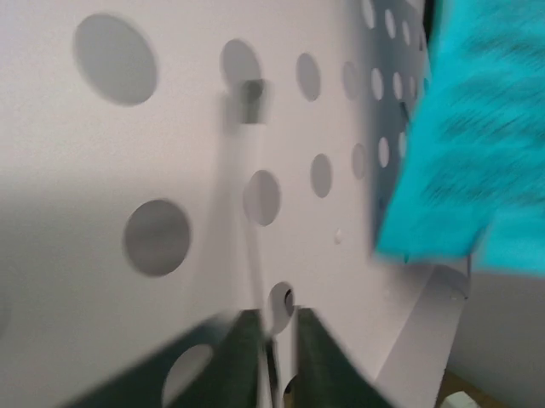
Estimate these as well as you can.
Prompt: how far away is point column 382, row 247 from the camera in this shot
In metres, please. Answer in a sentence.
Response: In this image, the depth of point column 382, row 247 is roughly 0.195 metres.

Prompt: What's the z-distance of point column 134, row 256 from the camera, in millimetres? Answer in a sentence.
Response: The camera sees point column 134, row 256 at a depth of 79 millimetres.

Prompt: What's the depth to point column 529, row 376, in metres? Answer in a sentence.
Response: The distance between the lens and point column 529, row 376 is 0.739 metres.

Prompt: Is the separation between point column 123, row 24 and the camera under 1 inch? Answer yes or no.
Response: no

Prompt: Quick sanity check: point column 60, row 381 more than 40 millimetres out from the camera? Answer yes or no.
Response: yes

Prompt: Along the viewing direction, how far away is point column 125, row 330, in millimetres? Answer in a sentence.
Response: The distance between the lens and point column 125, row 330 is 77 millimetres.

